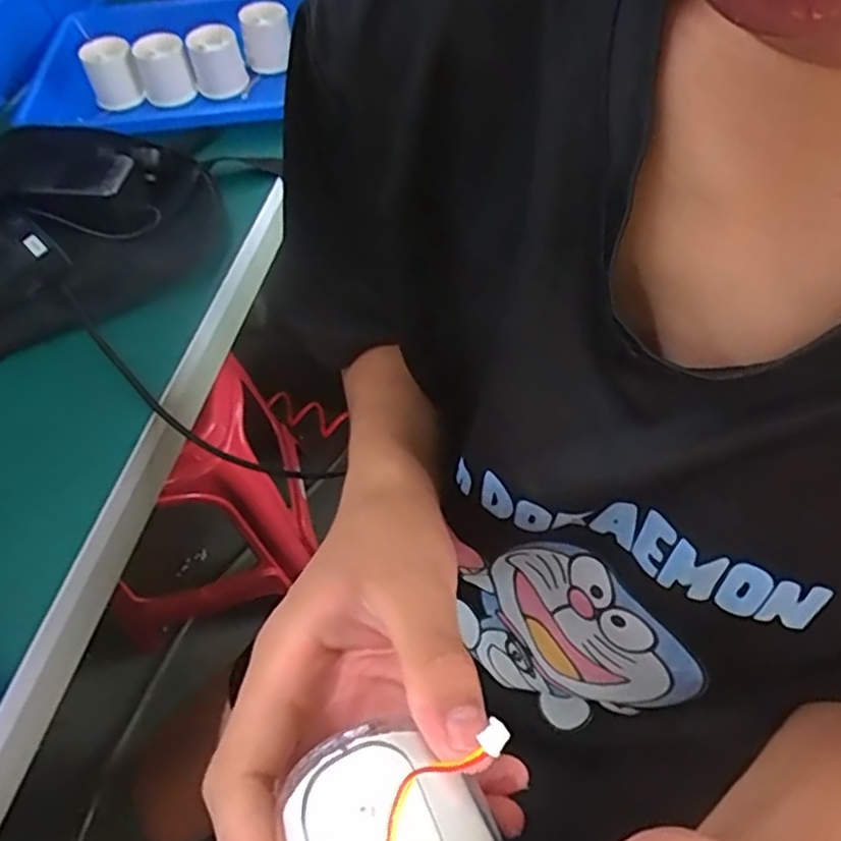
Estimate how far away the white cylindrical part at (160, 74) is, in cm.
72.3
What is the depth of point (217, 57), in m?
0.701
